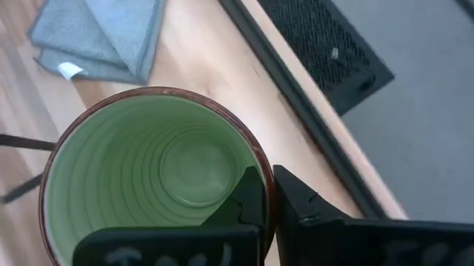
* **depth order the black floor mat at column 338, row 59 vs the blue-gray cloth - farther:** the black floor mat
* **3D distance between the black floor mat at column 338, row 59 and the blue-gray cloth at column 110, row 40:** 520 millimeters
